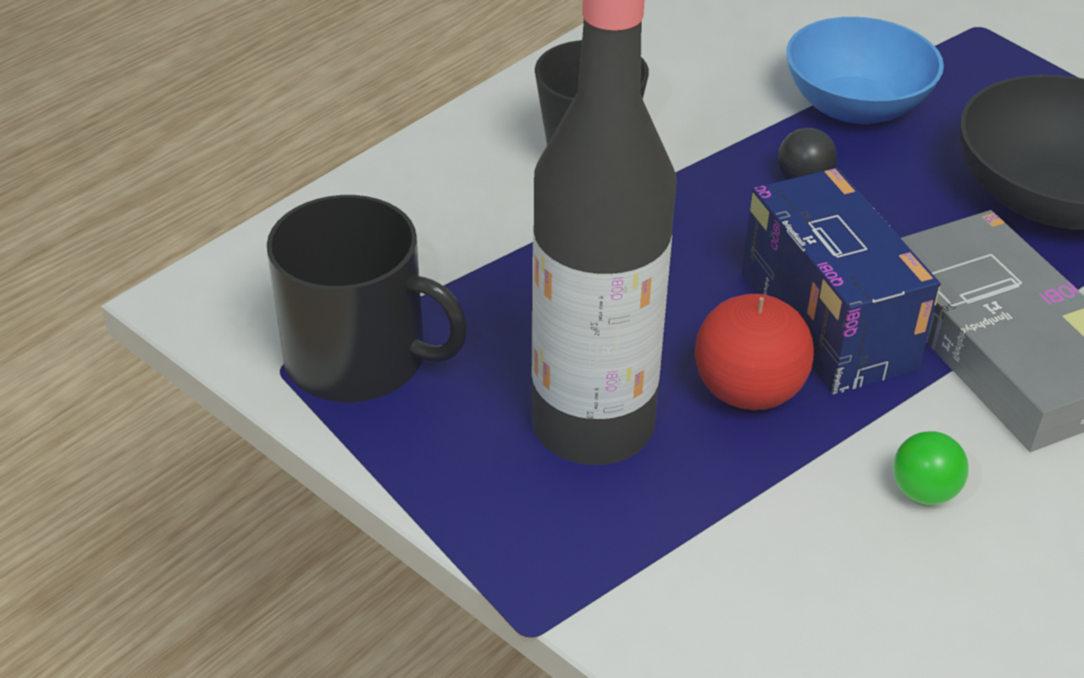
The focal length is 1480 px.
camera-to-pixel (365,108) distance: 2.41m
the ball located at (806,153) to the mug located at (358,319) straight line: 0.37m
shallower of pixel (152,83) and the ball located at (806,153): the ball located at (806,153)
